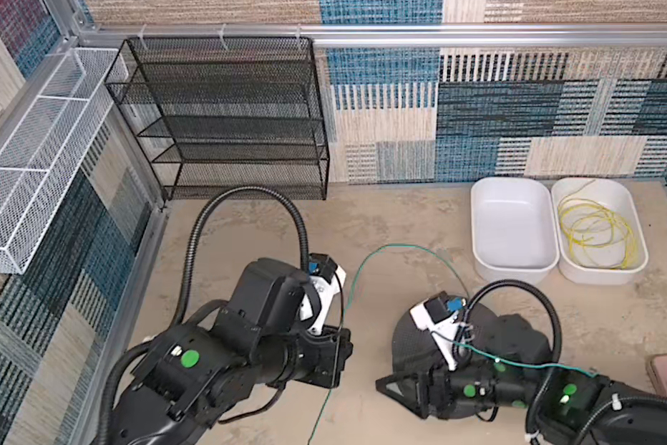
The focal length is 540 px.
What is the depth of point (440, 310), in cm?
67.7
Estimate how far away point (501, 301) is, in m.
1.042
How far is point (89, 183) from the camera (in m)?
1.002
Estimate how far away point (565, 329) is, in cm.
99.4
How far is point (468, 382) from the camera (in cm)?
66.6
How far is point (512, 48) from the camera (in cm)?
102.9
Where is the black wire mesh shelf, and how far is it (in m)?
(212, 118), 1.127 m
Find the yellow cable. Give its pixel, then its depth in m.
(597, 236), 1.138 m
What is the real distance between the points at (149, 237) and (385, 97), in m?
0.607
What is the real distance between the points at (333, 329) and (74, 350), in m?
0.587
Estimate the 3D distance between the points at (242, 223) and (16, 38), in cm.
50.5
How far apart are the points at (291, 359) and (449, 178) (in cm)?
79.2
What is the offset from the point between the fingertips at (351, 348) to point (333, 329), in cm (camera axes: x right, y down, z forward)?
-1.1, -4.1, -9.3
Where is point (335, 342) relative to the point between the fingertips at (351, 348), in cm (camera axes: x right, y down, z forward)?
-0.8, -2.7, -10.5
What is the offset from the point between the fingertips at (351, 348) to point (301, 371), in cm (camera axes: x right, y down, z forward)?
-4.3, 0.1, -11.9
